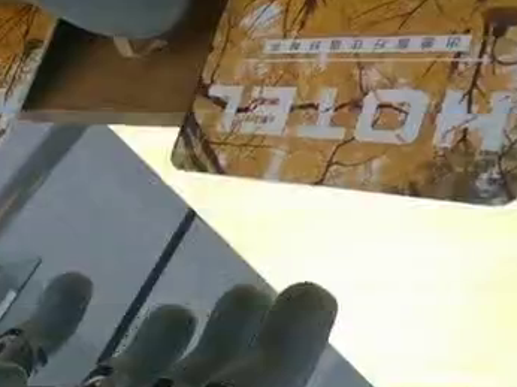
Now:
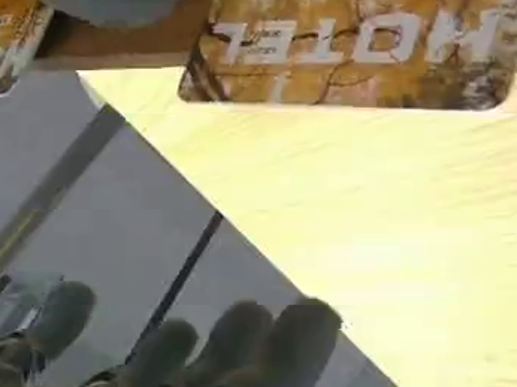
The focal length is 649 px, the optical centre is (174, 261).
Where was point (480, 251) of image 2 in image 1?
[465, 267]
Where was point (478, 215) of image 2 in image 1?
[465, 234]
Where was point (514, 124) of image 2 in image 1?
hidden
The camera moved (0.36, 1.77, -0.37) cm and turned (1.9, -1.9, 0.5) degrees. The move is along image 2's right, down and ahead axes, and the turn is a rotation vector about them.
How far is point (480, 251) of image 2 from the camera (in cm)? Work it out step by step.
Match in image 1: (465, 267)
Lens distortion: small
Corrected for the turn = (465, 267) rotated by (-1.9, 1.9, -0.5) degrees = (492, 286)
Shift in y = 286 - 251 = 35 px
Pixels from centre = 286 - 261 = 25 px
Depth = (focal length * move down - pixels from centre * move ahead) / shift = (649 * 1.77 - 25 * (-0.37)) / 35 = (1148.73 - (-9.25)) / 35 = 1157.98 / 35 = 33.1 cm
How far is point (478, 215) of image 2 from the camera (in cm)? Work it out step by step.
Match in image 1: (465, 234)
Lens distortion: small
Corrected for the turn = (465, 234) rotated by (-1.9, 1.9, -0.5) degrees = (491, 253)
Shift in y = 253 - 215 = 38 px
Pixels from centre = 253 - 261 = -8 px
Depth = (focal length * move down - pixels from centre * move ahead) / shift = (649 * 1.77 - (-8) * (-0.37)) / 38 = (1148.73 - 2.96) / 38 = 1145.77 / 38 = 30.2 cm
